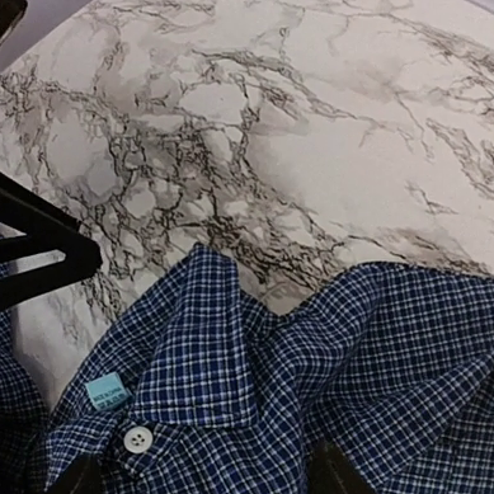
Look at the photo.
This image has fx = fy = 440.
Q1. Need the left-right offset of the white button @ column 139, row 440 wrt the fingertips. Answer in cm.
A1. 2.5 cm left.

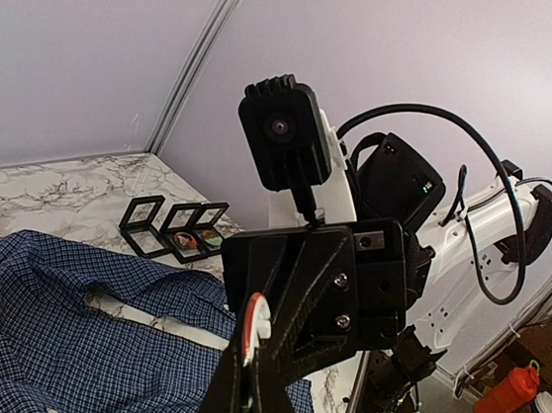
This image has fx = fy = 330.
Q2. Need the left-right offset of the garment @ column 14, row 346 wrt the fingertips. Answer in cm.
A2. 25.2 cm left.

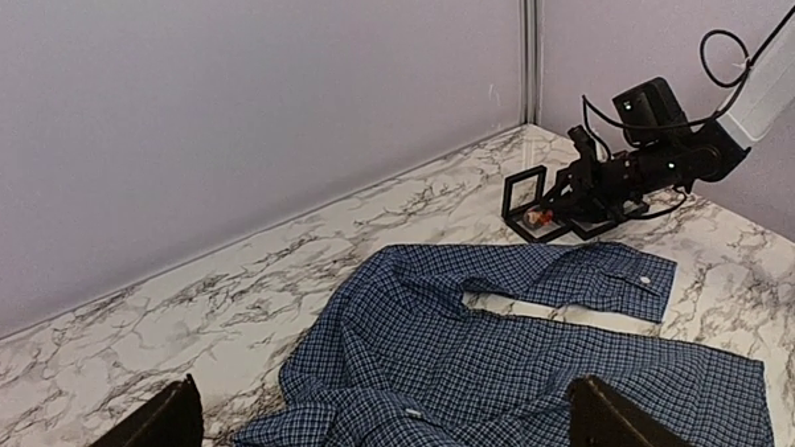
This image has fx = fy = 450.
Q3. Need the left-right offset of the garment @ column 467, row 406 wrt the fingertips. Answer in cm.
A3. 7.9 cm right.

